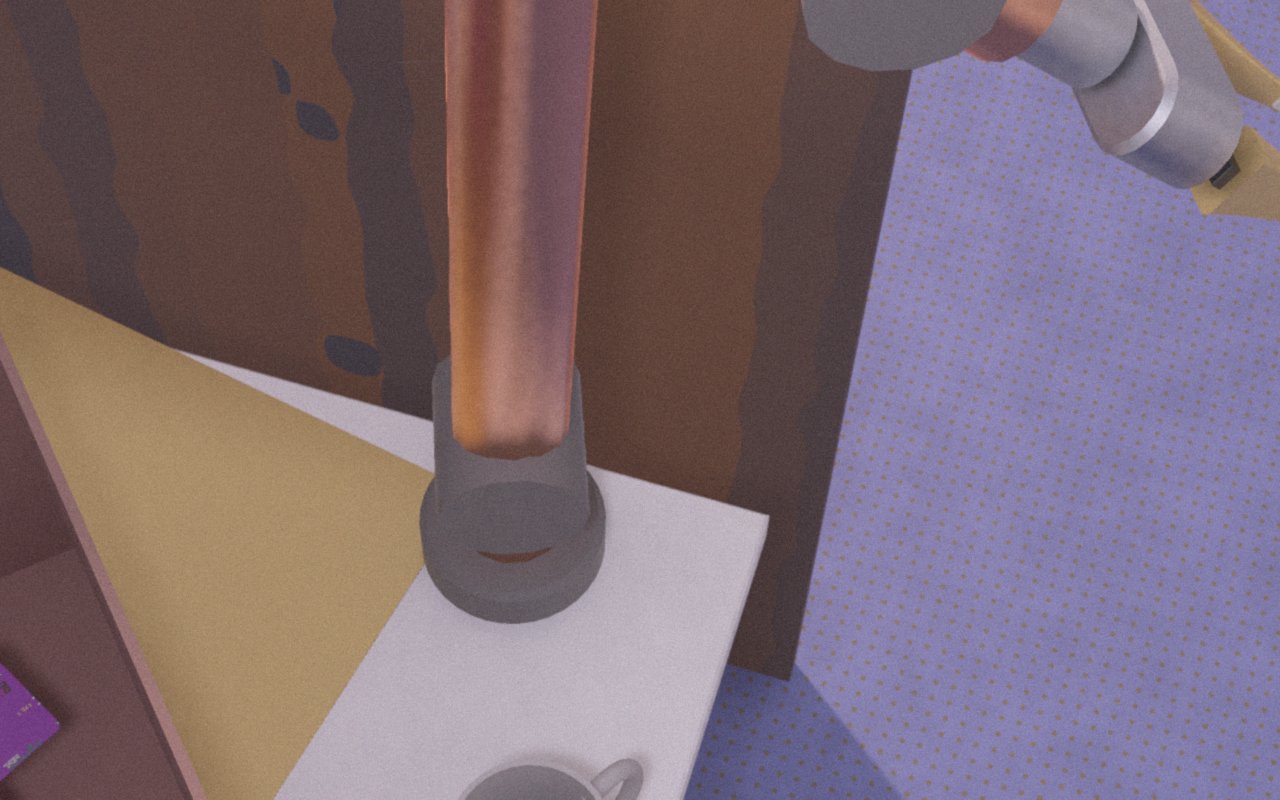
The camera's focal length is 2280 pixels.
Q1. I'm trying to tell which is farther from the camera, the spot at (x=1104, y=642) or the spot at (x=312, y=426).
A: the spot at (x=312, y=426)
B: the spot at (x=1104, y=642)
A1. B

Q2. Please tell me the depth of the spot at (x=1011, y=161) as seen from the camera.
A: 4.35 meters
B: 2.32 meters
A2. B

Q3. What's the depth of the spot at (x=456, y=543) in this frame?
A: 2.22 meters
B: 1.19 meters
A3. B

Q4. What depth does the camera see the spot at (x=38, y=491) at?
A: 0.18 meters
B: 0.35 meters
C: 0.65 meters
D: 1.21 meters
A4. D

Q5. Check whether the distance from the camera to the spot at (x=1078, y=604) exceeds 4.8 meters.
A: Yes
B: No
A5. B

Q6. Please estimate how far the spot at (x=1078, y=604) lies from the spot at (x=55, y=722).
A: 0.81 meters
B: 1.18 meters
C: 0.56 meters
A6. B

